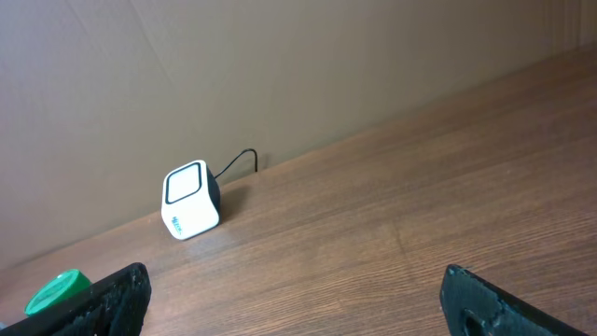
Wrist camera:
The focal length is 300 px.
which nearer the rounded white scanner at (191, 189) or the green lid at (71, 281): green lid
